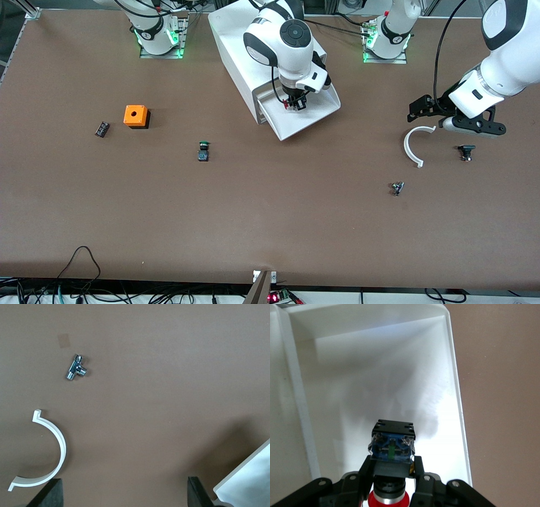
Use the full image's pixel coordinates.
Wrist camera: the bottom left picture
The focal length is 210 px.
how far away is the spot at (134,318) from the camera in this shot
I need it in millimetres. 488 mm
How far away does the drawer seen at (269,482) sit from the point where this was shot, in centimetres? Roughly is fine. 43 cm
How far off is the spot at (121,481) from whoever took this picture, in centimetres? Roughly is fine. 53 cm
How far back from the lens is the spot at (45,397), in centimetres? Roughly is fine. 48 cm
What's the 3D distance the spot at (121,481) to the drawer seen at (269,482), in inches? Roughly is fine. 13 in
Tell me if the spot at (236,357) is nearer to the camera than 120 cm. Yep
